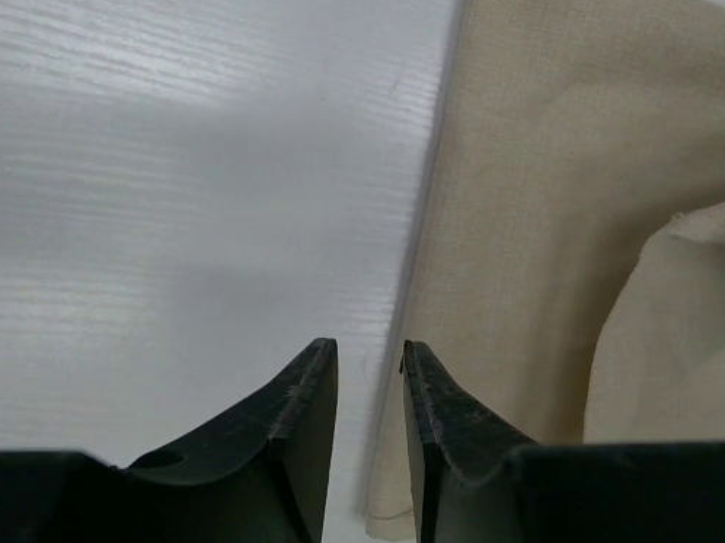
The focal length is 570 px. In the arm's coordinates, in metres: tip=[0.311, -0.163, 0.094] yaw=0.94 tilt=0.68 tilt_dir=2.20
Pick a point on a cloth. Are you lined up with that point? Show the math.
Cloth: pixel (617, 105)
Spot straight below the gripper: (325, 280)
Gap right in the picture ~ 0.121 m
Gap up in the picture ~ 0.068 m
Picture right, in the arm's axes = (cos(yaw), sin(yaw)) = (cos(0.94), sin(0.94)) = (0.590, 0.808)
Picture up, in the arm's axes = (-sin(yaw), cos(yaw)) = (-0.808, 0.590)
Move = gap right * picture right + gap up * picture up = 0.121 * (0.590, 0.808) + 0.068 * (-0.808, 0.590) = (0.016, 0.138) m
Target = tip + move = (0.311, -0.163) + (0.016, 0.138) = (0.327, -0.025) m
Length of the move = sqrt(0.016**2 + 0.138**2) = 0.139 m
Lined up (within 0.02 m)? 0.139 >= 0.02, so no
